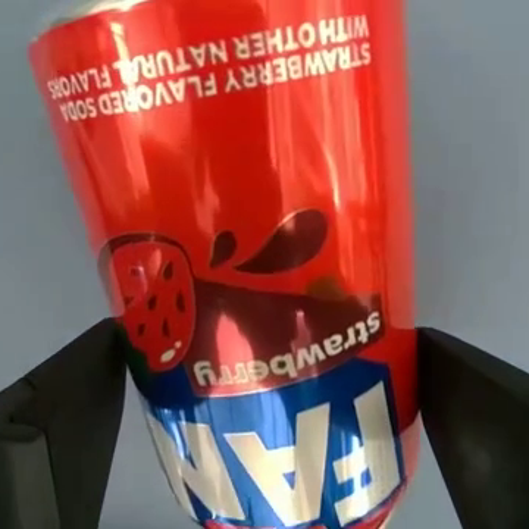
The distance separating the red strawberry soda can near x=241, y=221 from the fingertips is 45 millimeters.
